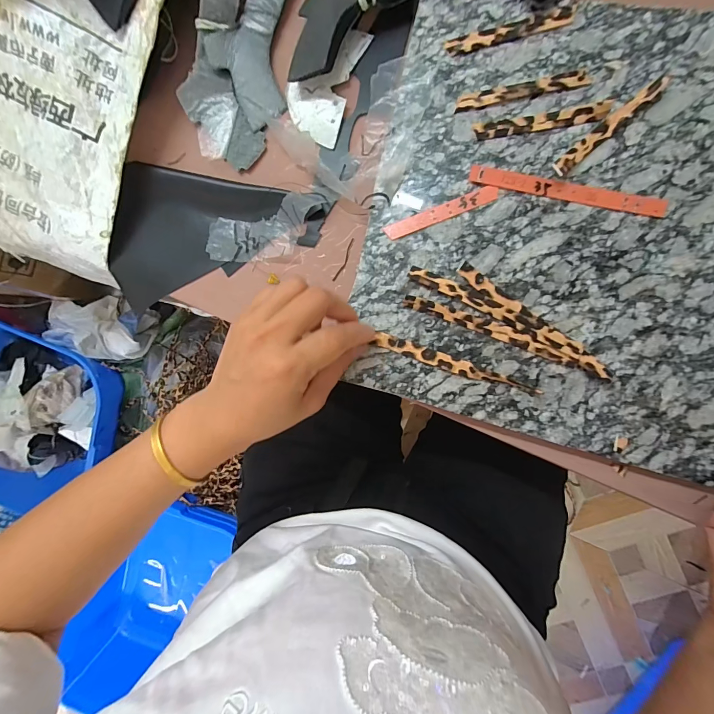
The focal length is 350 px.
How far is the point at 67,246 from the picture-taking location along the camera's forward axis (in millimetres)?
319

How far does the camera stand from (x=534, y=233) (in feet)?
0.829

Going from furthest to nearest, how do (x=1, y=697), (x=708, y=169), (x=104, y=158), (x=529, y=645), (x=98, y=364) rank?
1. (x=98, y=364)
2. (x=104, y=158)
3. (x=529, y=645)
4. (x=708, y=169)
5. (x=1, y=697)

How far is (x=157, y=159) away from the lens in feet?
1.026

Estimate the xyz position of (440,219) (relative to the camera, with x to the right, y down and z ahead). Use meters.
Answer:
(0.062, -0.103, 0.263)

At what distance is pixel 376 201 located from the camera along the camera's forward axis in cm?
26.9

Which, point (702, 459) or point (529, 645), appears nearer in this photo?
point (702, 459)

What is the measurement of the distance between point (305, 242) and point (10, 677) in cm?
31.9

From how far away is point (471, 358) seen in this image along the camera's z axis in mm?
264

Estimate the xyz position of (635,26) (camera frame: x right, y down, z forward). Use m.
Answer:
(0.189, -0.224, 0.238)

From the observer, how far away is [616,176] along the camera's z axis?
243 millimetres

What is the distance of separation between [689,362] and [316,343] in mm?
253

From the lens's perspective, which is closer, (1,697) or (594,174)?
(1,697)

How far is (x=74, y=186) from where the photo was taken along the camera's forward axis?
301 millimetres

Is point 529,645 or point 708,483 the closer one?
point 708,483

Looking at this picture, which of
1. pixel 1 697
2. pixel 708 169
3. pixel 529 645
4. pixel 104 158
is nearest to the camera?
pixel 1 697

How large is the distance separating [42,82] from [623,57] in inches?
17.17

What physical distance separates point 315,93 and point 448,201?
5.64 inches

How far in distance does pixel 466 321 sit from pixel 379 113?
0.170 m

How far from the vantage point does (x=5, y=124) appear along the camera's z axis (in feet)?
1.013

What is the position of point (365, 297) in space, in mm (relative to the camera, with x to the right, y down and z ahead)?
(7, -46, 274)

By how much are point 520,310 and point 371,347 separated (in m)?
0.112

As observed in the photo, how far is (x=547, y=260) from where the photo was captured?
252 mm
